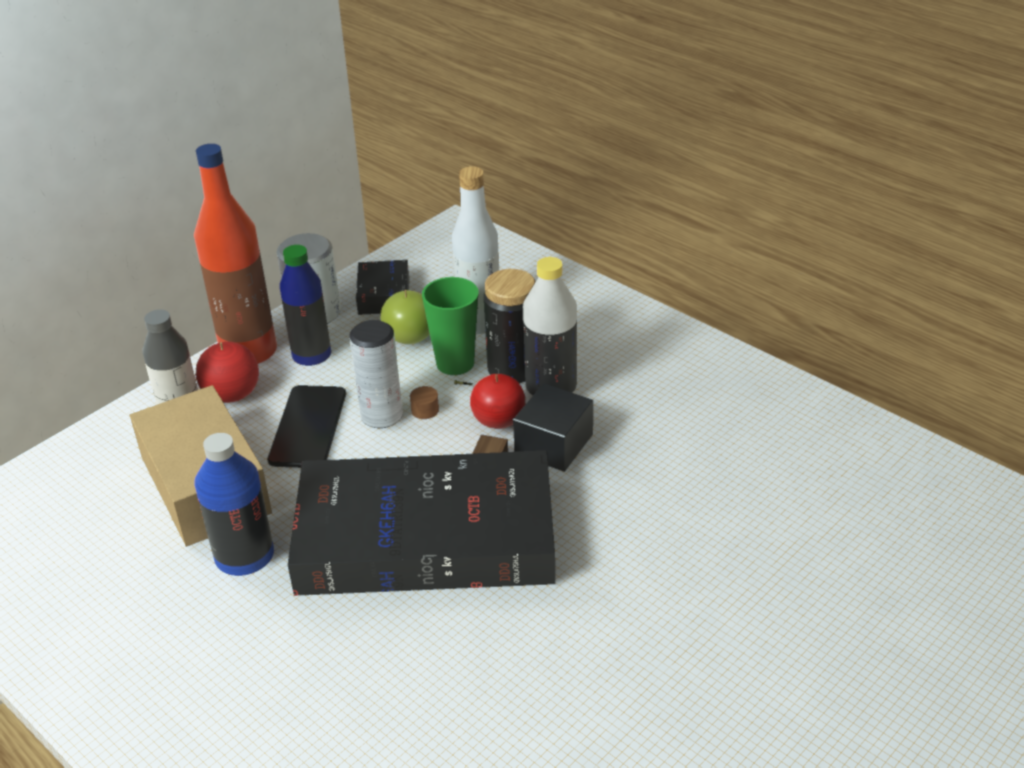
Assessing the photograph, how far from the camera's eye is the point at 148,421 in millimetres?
1500

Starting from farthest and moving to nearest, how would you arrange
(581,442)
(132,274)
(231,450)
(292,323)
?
(132,274)
(292,323)
(581,442)
(231,450)

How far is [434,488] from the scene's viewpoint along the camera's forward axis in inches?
56.33

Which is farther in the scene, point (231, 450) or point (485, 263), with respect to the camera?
point (485, 263)

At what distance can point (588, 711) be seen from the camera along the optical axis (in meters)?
1.254

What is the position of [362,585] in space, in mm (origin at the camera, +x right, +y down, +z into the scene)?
(-160, 216, 1372)

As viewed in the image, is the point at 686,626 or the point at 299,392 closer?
the point at 686,626

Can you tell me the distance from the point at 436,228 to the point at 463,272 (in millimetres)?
284

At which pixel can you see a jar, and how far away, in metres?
(506,321), 1.576 metres

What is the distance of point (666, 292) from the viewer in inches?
113.11

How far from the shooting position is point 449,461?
1.464 m

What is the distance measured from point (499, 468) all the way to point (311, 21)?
85.7 cm

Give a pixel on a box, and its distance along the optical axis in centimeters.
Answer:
[422,523], 138.9 centimeters

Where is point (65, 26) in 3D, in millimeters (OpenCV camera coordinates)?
(-572, -458, 1643)

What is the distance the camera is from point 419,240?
191.4cm

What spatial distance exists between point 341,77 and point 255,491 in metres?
0.906

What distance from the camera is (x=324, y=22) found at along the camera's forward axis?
6.428 feet

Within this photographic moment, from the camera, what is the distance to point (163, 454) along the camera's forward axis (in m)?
1.454

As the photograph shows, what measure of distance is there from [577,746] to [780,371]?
0.627 m
